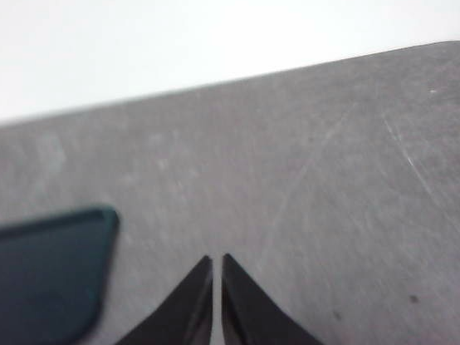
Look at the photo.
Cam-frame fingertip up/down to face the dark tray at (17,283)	down
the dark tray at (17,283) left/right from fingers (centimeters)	left: 17.0
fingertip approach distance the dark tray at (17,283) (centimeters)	16.6
